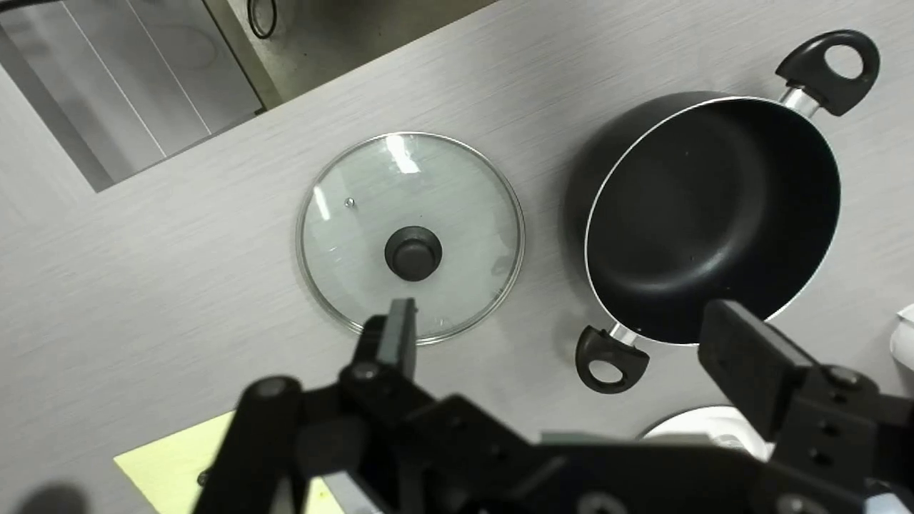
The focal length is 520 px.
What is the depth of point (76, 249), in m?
0.559
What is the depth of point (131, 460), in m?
0.671
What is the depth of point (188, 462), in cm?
67.9
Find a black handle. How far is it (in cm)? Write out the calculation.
Position in the image: (810, 68)
Edge pixels: (807, 41), (863, 96)
Size in pixels = √((863 - 807)² + (96 - 41)²) = 78 px
Actual size ≈ 7.1 cm
Distance from the camera = focal length · actual size / size in pixels = 520 · 7.1 / 78 = 47.3 cm
